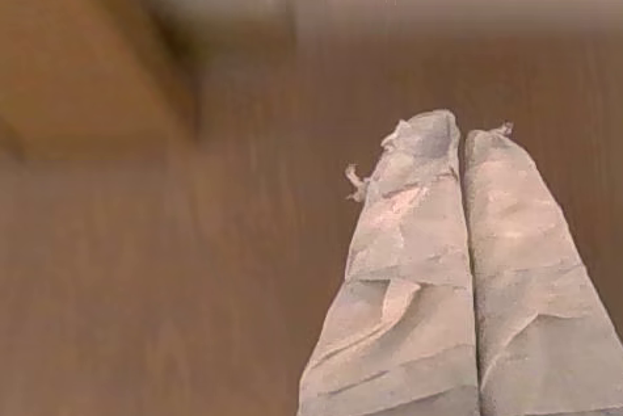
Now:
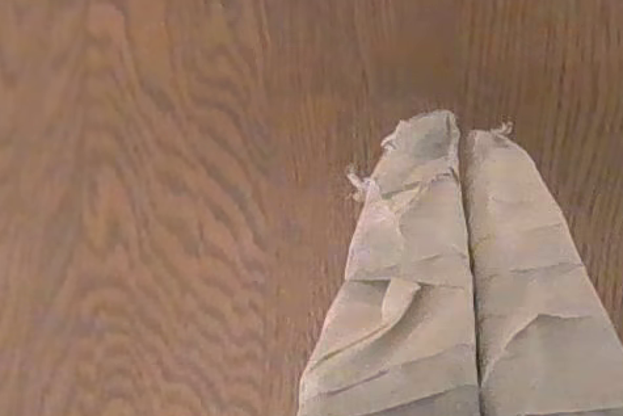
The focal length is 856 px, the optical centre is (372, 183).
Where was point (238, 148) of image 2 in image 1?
[277, 303]
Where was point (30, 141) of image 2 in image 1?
[107, 299]
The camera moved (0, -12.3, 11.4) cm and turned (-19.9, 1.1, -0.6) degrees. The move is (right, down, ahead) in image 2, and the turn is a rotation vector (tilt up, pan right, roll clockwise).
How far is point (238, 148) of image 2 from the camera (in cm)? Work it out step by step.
Match in image 1: (277, 303)
Lens distortion: small
With the camera's turn undone = (277, 303) rotated by (19.9, -1.1, 0.6) degrees = (259, 1)
Parallax in y = 1 − 148 = -147 px
Pixels from centre = 1 − 183 = -182 px
Depth = (focal length × move down − pixels from centre × move ahead) ÷ parallax = (856 × (-12.3) − (-182) × 11.4) ÷ (-147) = (-10528.8 − (-2074.8)) ÷ (-147) = -8454 ÷ (-147) = 57.5 cm
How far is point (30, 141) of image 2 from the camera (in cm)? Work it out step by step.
Match in image 1: (107, 299)
Lens distortion: small
With the camera's turn undone = (107, 299) rotated by (19.9, -1.1, 0.6) degrees = (85, -5)
Parallax in y = -5 − 141 = -146 px
Pixels from centre = -5 − 183 = -188 px
Depth = (focal length × move down − pixels from centre × move ahead) ÷ parallax = (856 × (-12.3) − (-188) × 11.4) ÷ (-146) = (-10528.8 − (-2143.2)) ÷ (-146) = -8385.6 ÷ (-146) = 57.4 cm
